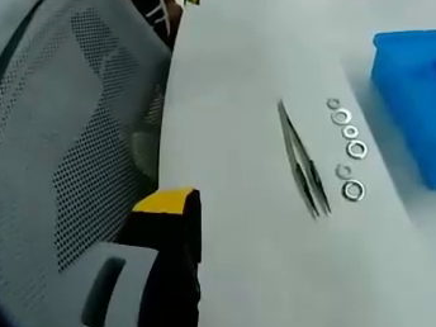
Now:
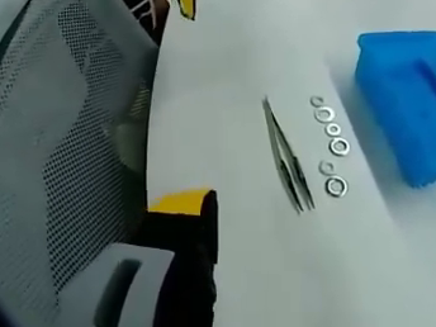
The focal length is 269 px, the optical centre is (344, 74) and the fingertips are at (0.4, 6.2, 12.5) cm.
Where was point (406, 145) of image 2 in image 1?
[424, 146]
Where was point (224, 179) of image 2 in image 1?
[238, 183]
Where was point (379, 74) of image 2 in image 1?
[396, 74]
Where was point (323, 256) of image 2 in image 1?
[340, 261]
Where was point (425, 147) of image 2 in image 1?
out of view
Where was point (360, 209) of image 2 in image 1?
[378, 213]
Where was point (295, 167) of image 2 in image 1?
[311, 171]
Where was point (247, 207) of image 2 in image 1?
[261, 211]
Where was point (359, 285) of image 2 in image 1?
[376, 291]
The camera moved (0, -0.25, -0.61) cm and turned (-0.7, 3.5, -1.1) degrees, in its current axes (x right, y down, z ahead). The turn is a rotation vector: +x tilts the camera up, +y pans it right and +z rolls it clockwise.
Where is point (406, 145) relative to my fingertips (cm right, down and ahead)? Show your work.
In image 1: (424, 146)
Lens distortion: small
Without the rotation = (424, 146) rotated by (0.7, -3.5, 1.1) degrees = (405, 143)
Parallax in y = 143 - 145 = -2 px, too small to triangulate
Depth by eye: about 22.9 cm
Right of the camera: about 5.5 cm
Down from the camera: about 6.3 cm
Offset = (right, down, depth) - fingertips = (5.5, 6.3, 22.9) - (0.4, 6.2, 12.5) = (5.1, 0.1, 10.4) cm
Would closing now pinch that exact spot? no
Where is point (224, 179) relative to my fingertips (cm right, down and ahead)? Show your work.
In image 1: (238, 183)
Lens distortion: too large to triangulate
Depth by eye: about 20.0 cm
Right of the camera: about -10.1 cm
Down from the camera: about 8.9 cm
Offset = (right, down, depth) - fingertips = (-10.1, 8.9, 20.0) - (0.4, 6.2, 12.5) = (-10.5, 2.7, 7.5) cm
Would closing now pinch that exact spot? no
